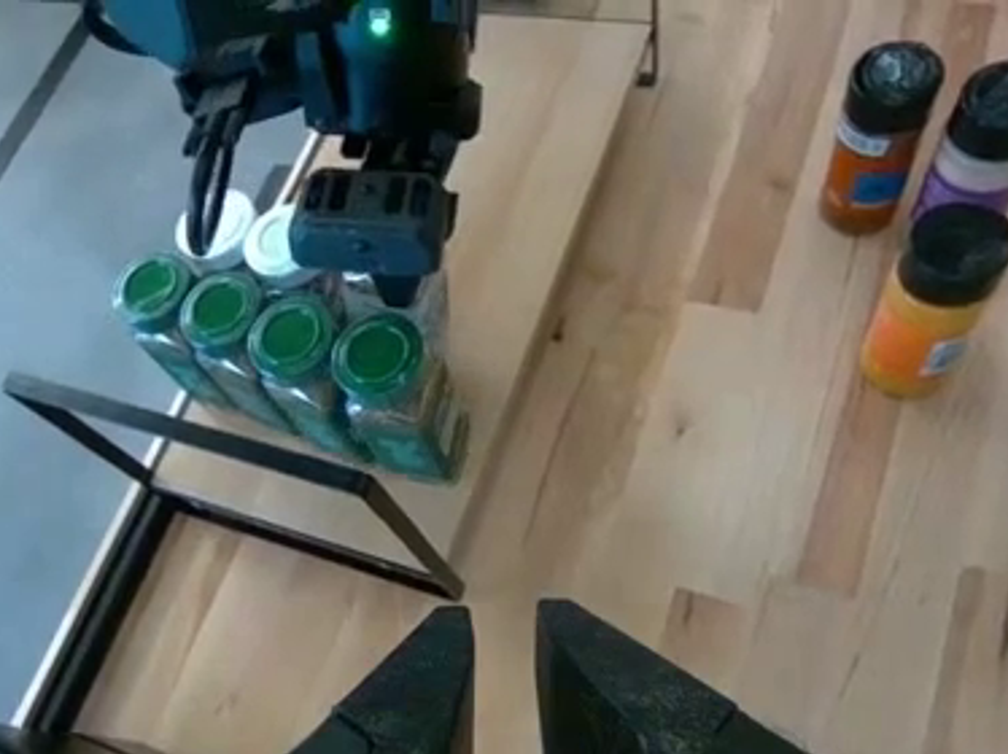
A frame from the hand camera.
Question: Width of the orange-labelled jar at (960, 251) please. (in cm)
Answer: 4.4 cm

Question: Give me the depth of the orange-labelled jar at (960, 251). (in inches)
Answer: 15.5 in

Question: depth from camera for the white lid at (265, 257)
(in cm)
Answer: 44.2 cm

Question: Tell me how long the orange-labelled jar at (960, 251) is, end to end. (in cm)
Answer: 10.8 cm

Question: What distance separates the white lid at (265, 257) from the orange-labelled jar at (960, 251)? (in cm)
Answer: 32.8 cm

